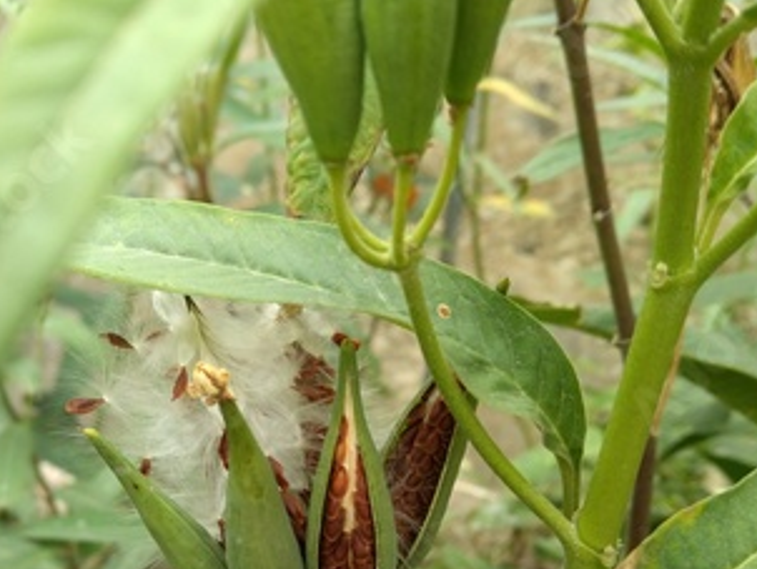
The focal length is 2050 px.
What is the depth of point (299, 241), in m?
0.40
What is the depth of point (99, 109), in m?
0.23
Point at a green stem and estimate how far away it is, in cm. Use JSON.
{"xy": [469, 412], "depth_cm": 36.6}
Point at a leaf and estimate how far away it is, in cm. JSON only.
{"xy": [319, 281], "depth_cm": 39.1}
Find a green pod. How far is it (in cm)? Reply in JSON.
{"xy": [352, 525], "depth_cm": 37.8}
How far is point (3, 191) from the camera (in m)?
0.23
